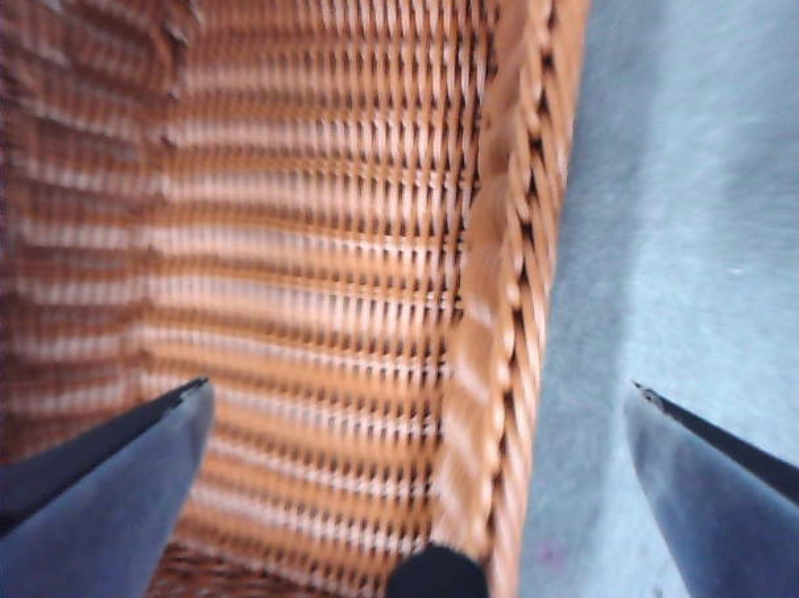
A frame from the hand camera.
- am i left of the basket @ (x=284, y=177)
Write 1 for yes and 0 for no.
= 0
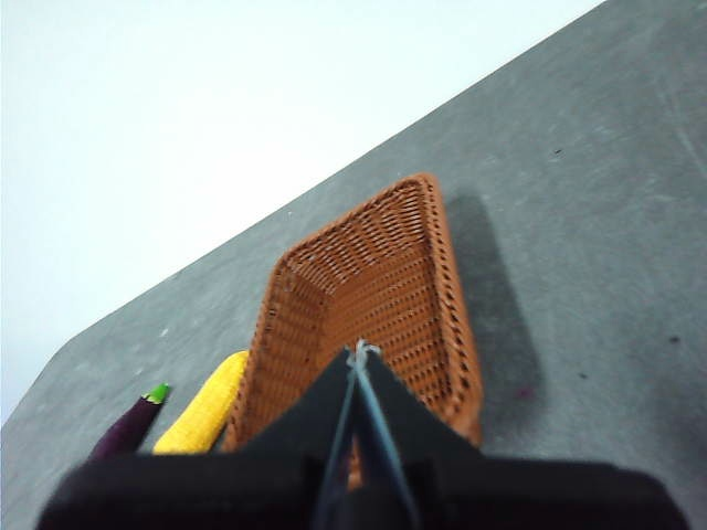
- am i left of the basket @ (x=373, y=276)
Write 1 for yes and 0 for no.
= 1
